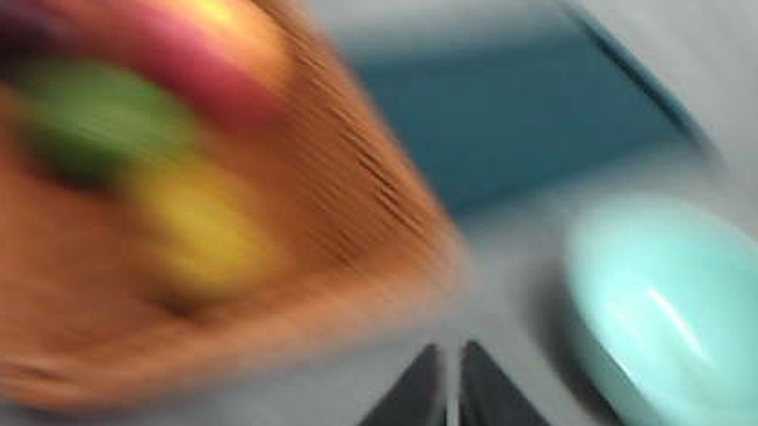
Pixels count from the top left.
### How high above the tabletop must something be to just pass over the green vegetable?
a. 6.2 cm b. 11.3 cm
a.

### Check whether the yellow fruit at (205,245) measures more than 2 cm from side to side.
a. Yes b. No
a.

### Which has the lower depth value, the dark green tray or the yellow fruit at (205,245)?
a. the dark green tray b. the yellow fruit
b.

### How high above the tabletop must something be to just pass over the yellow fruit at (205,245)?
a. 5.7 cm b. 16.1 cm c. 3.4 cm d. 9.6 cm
a.

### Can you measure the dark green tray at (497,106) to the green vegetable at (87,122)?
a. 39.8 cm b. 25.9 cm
b.

